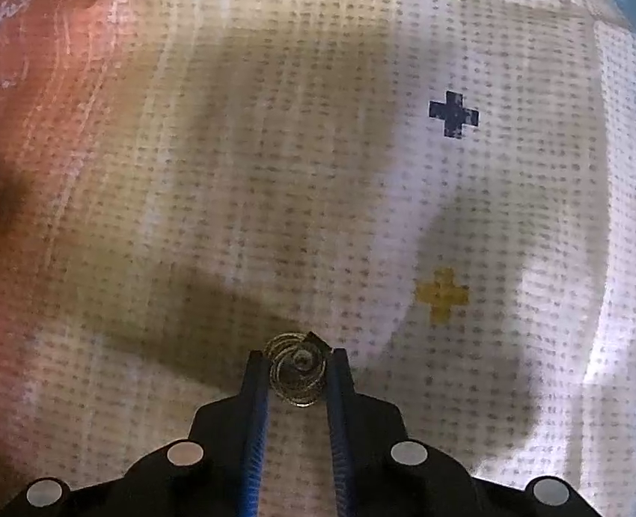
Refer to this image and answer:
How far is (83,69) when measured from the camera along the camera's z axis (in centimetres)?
14.3

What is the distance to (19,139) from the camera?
0.451ft

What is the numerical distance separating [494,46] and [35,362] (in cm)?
18.2

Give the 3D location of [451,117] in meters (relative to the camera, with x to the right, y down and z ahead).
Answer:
(0.042, -0.044, 0.135)

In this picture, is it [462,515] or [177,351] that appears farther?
[177,351]

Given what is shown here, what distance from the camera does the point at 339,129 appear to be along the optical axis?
0.135 metres

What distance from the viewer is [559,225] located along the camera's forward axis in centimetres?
12.6

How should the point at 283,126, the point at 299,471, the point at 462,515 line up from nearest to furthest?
the point at 462,515, the point at 299,471, the point at 283,126

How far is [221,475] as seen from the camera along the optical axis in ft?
0.241

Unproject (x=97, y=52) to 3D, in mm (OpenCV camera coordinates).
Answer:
(-81, -76, 144)

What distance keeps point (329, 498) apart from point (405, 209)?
82 mm

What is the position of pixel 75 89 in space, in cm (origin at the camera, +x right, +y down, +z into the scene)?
(-8.7, -6.1, 14.2)

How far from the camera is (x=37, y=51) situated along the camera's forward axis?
0.143 m

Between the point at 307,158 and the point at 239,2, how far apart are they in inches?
2.65

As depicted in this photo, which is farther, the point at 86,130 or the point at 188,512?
the point at 86,130

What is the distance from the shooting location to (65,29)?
14.3cm

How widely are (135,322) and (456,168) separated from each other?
10.4 centimetres

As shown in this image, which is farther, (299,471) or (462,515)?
(299,471)

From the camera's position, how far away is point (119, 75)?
0.143 m

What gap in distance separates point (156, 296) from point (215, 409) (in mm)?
46

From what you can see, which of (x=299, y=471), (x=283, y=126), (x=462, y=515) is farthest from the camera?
(x=283, y=126)

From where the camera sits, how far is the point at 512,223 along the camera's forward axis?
12.6cm

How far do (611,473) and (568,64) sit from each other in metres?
0.136
